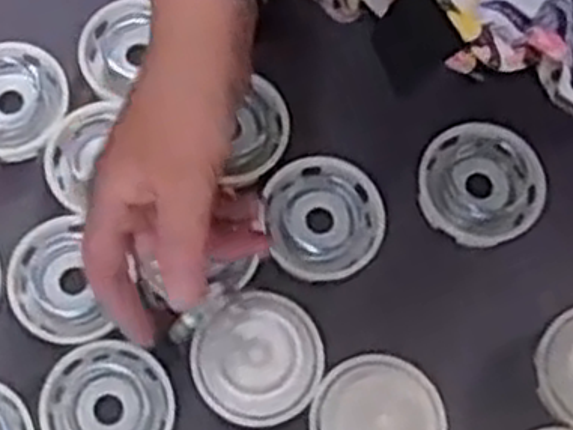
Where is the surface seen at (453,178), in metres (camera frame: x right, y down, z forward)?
(0.085, -0.020, 0.559)

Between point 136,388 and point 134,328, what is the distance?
3.24 inches

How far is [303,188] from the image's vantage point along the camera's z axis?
546mm

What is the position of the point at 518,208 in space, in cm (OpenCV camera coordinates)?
(11.7, -0.4, 55.7)

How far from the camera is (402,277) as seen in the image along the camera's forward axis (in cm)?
54.6

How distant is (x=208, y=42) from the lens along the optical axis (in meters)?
0.405

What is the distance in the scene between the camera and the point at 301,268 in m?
0.537

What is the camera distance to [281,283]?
20.94 inches

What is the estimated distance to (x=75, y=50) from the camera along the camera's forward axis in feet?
1.835

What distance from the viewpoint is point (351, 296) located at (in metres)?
0.539

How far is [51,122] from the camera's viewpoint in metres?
0.540

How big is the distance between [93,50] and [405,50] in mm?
189

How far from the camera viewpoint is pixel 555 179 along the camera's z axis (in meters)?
0.562

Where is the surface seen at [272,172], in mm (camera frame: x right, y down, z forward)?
(-7, -22, 545)
